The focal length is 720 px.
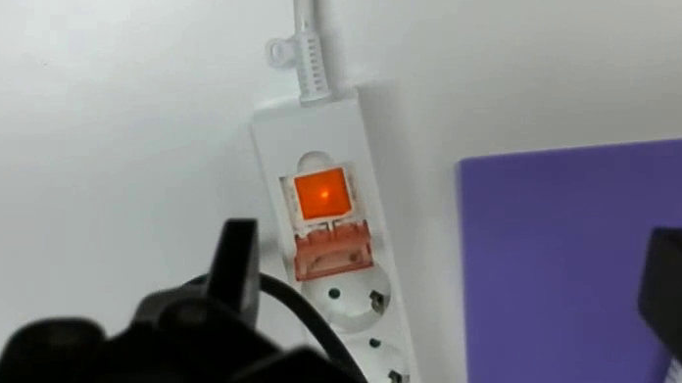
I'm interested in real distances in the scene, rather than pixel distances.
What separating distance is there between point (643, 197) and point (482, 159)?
0.081m

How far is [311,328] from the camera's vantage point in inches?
10.82

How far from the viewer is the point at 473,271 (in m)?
0.362

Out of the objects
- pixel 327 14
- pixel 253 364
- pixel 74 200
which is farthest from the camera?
pixel 74 200

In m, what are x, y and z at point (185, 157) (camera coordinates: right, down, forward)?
(-0.075, -0.017, 0.343)

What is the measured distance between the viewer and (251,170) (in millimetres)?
346

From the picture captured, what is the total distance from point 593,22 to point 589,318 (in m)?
0.148

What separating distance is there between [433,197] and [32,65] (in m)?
0.200

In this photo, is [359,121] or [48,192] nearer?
[359,121]

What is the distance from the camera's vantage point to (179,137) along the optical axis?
341mm

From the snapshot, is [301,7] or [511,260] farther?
[511,260]

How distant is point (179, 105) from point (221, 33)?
0.039m

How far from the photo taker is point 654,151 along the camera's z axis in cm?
34.7

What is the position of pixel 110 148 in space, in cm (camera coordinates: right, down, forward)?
(-11.1, -2.1, 34.1)

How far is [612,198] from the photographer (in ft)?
1.159

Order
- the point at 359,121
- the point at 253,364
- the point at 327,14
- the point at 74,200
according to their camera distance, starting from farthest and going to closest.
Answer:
the point at 74,200
the point at 327,14
the point at 359,121
the point at 253,364

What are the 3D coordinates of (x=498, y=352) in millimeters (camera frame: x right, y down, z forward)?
(80, 82, 374)

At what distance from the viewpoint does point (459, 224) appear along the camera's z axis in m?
0.356

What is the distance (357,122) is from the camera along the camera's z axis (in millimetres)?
302

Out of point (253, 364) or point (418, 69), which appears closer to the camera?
point (253, 364)

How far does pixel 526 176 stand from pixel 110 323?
0.221 meters

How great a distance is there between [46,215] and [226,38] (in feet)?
0.410

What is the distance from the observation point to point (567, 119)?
342 millimetres
